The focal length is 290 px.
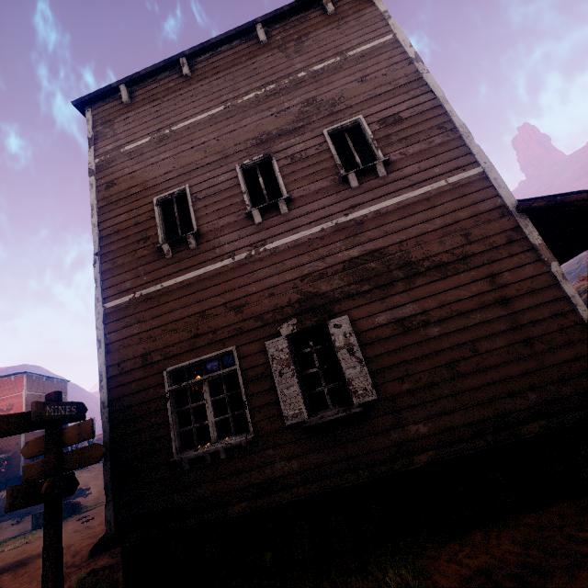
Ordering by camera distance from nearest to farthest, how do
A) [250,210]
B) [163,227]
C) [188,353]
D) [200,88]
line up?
[188,353], [250,210], [163,227], [200,88]

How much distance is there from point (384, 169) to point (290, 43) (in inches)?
177

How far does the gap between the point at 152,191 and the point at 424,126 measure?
5.96m

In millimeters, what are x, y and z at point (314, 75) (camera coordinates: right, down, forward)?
(477, -5036, 6785)

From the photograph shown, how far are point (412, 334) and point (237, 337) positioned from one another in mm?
2958

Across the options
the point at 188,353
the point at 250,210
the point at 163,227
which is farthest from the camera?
the point at 163,227

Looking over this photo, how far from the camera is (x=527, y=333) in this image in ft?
14.3

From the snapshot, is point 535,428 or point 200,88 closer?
point 535,428

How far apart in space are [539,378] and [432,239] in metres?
2.58

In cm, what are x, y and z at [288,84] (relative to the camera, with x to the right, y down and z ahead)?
(-14, -487, 684)

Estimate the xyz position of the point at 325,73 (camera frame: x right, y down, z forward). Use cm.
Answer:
(73, -506, 673)

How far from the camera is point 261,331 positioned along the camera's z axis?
5.21 meters

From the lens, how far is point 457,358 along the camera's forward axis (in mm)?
4449

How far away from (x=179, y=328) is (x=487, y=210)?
588 centimetres

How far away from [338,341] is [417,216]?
2.66 metres

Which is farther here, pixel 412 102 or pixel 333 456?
pixel 412 102

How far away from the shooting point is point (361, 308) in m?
4.98

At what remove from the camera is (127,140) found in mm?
7414

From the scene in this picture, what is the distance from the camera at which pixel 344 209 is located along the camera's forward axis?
5.59 meters

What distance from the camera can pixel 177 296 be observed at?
5766 millimetres

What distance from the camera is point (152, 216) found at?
650cm

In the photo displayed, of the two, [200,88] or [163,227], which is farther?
[200,88]

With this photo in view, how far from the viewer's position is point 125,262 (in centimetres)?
627
